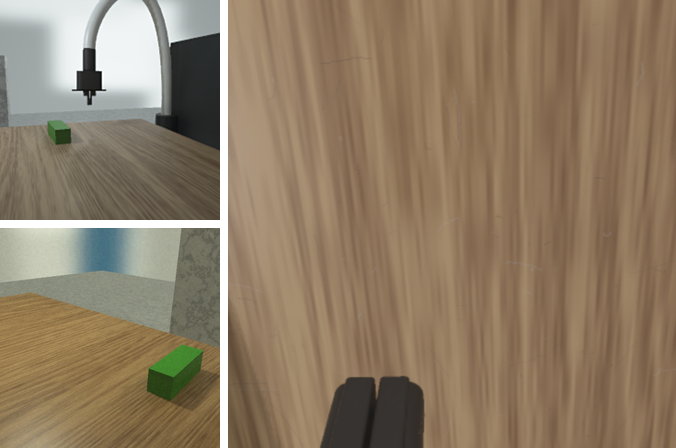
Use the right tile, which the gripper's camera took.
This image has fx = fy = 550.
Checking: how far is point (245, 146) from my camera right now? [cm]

~17.4 cm

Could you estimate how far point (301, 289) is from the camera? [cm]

~19.5 cm

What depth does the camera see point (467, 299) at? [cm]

~19.8 cm

